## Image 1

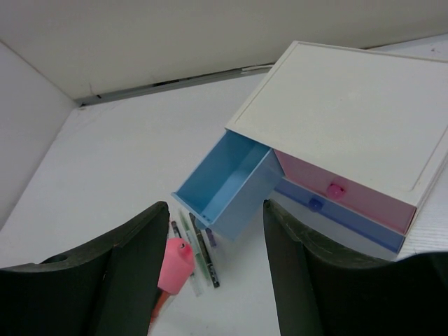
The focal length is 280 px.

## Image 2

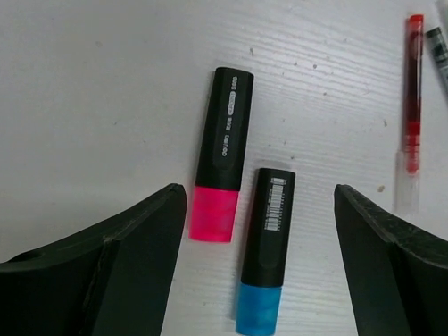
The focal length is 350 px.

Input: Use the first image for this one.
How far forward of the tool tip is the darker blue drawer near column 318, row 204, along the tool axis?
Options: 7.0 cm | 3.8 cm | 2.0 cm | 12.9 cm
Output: 12.9 cm
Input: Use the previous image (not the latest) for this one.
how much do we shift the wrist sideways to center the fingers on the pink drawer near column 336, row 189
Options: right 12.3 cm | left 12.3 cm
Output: right 12.3 cm
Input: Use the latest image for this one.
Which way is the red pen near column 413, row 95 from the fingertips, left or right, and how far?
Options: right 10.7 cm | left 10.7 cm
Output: right 10.7 cm
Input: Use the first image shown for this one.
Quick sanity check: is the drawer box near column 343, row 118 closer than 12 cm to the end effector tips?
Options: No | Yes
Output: No
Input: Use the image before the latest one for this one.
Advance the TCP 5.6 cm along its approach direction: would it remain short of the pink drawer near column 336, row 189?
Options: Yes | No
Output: Yes
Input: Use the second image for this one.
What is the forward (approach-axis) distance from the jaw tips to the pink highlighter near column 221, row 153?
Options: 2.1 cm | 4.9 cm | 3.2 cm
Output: 4.9 cm
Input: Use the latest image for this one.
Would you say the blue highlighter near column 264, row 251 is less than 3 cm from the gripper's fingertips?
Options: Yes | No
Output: No
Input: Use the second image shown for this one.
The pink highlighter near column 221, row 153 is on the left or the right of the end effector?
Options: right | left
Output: left
